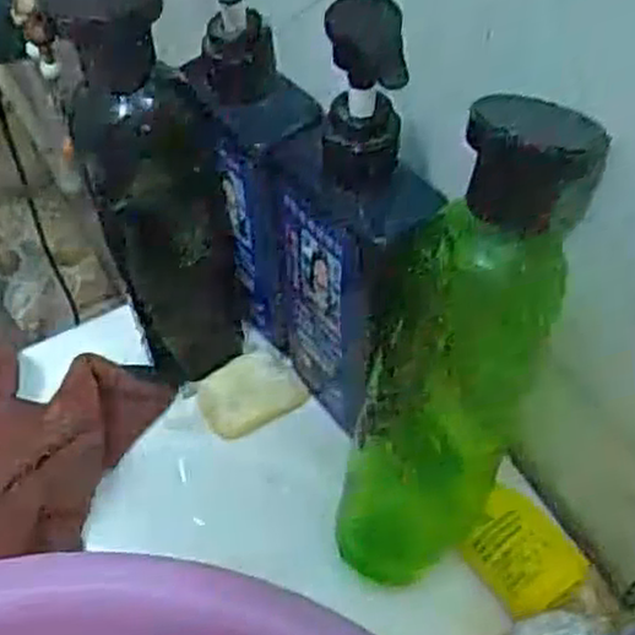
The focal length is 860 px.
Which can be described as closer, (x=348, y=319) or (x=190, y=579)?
(x=190, y=579)

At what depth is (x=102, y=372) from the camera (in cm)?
39.9

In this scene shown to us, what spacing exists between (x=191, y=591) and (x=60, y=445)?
9.0 cm

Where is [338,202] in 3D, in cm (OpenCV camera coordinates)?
(0.7, -4.2, 32.6)

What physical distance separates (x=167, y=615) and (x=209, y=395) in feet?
0.377

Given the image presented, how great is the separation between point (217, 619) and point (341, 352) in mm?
121

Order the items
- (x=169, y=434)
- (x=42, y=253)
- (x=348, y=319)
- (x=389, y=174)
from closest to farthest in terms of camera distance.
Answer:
(x=389, y=174) < (x=348, y=319) < (x=169, y=434) < (x=42, y=253)

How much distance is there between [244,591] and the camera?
32.5 cm

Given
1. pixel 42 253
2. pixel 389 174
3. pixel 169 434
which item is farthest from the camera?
pixel 42 253

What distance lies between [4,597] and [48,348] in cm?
15.8

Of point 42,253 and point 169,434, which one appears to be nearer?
point 169,434

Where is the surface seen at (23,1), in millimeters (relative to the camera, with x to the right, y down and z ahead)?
(-100, -107, 298)

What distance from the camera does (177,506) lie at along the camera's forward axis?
1.259 feet

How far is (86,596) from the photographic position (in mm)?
313

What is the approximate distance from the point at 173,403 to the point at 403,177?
16.3 centimetres

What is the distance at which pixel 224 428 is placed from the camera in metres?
0.396

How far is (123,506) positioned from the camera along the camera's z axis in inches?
15.13

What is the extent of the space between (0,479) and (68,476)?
1.13 inches

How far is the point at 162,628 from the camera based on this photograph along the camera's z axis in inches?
12.51

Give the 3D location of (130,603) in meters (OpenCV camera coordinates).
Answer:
(-0.071, 0.109, 0.317)

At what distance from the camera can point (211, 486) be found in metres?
0.385

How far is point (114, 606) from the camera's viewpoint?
0.315 m

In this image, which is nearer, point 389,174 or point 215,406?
point 389,174
